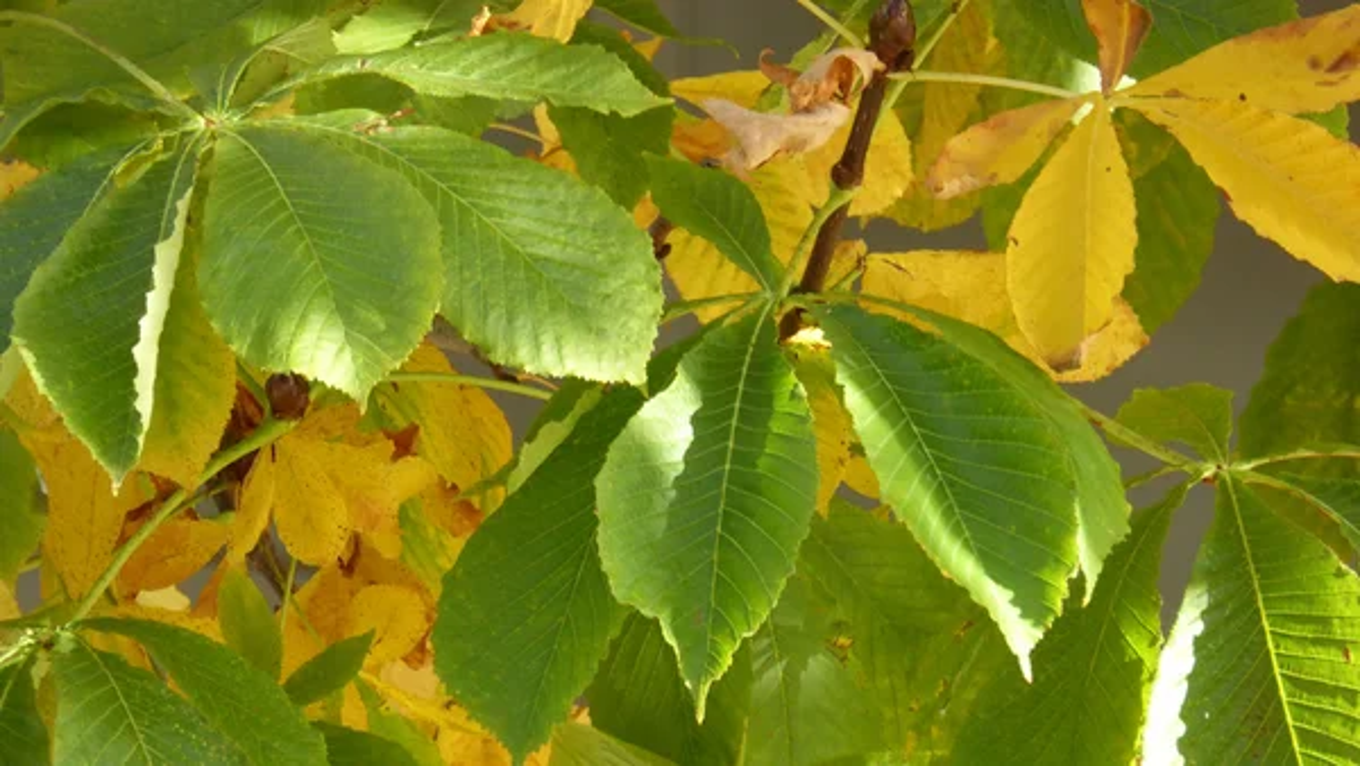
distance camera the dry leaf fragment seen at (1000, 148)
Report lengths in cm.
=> 87.7 centimeters
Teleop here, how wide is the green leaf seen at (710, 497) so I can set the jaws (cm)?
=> 6.2 centimeters
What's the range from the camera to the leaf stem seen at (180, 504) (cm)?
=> 100.3 centimeters
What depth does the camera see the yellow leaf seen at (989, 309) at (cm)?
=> 100.5 centimeters
